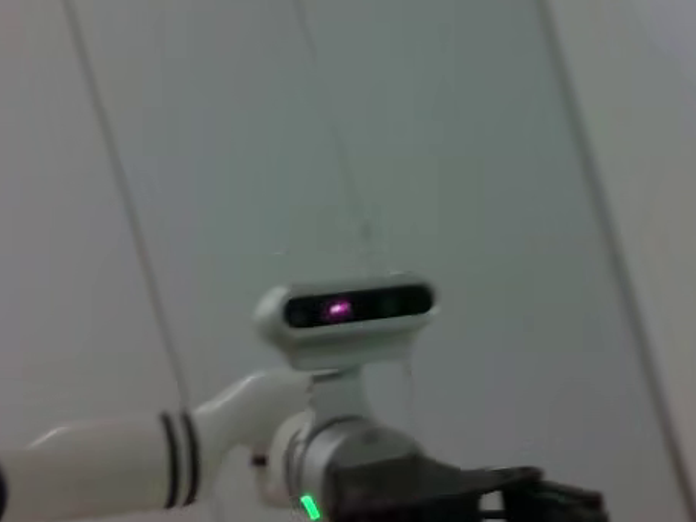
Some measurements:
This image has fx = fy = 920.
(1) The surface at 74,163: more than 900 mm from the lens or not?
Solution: yes
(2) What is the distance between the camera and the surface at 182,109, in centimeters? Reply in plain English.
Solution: Looking through the camera, the surface at 182,109 is about 138.1 cm away.
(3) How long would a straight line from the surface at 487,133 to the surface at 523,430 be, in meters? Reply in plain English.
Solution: distance from the surface at 487,133 to the surface at 523,430 is roughly 0.419 m
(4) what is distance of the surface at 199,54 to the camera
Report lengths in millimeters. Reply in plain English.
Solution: The estimated depth of the surface at 199,54 from the camera is 1388 mm.
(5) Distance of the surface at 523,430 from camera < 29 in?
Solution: no
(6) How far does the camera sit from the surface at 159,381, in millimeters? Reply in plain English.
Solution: The surface at 159,381 appears at a camera distance of 1356 mm.
